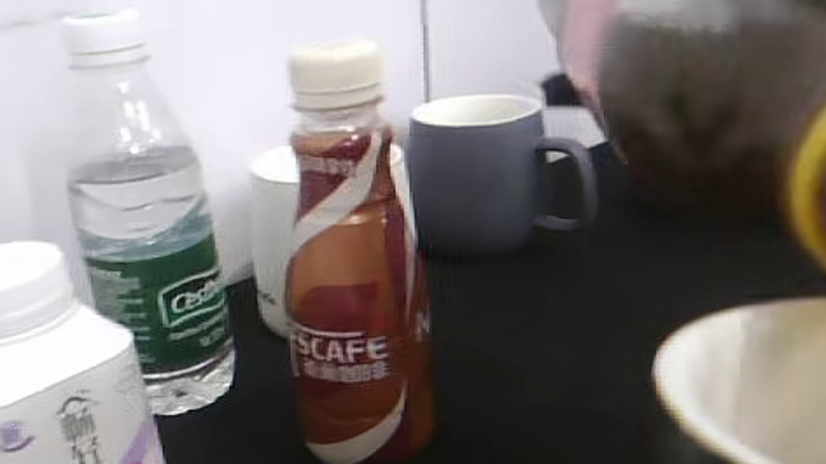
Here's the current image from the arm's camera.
Q: Teleop here, how wide is the coffee bottle so I can set the jaws? Answer in meters. Just the number.
A: 0.047
Q: Which one is more in the foreground, the white carton or the coffee bottle?
A: white carton
Q: How much distance separates the camera from the grey mug? Answer in meters. Just the number.
A: 0.506
Q: length the coffee bottle please
Answer in meters. Just the number.
A: 0.152
